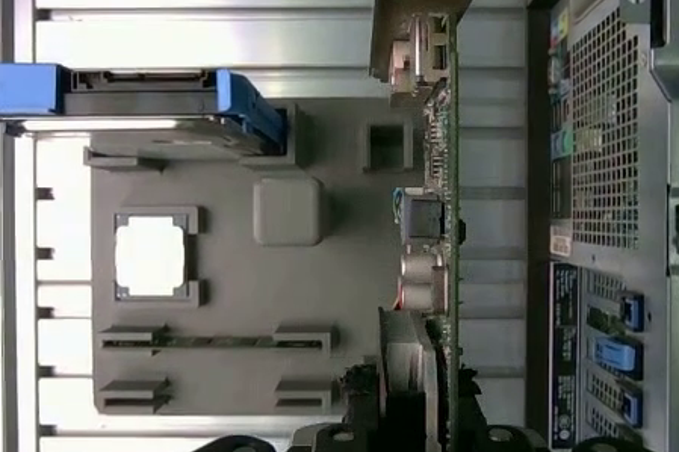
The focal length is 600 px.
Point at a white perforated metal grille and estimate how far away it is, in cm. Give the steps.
Location: (605, 53)
Edges: (604, 18), (604, 245)
Size in pixels = 245 − 18 = 227 px
True size ≈ 11.1 cm
Distance = focal length × true size ÷ size in pixels = 600 × 11.1 ÷ 227 = 29.3 cm
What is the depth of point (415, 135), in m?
0.37
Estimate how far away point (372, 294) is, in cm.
39.2
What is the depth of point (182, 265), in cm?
37.6
